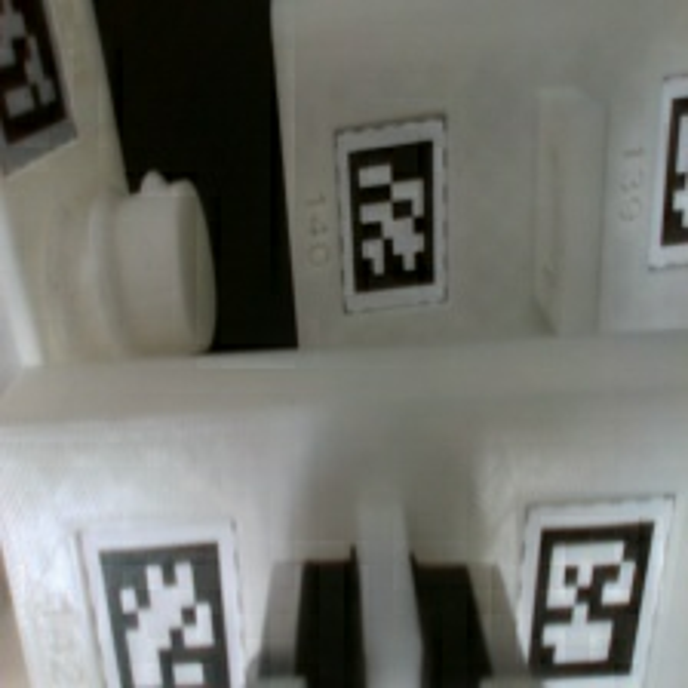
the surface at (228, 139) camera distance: 12.5 centimeters
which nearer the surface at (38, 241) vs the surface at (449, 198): the surface at (38, 241)
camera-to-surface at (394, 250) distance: 11.9 centimeters
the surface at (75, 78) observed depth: 10.4 centimeters
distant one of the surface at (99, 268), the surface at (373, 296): the surface at (373, 296)
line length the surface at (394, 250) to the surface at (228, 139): 4.6 centimeters
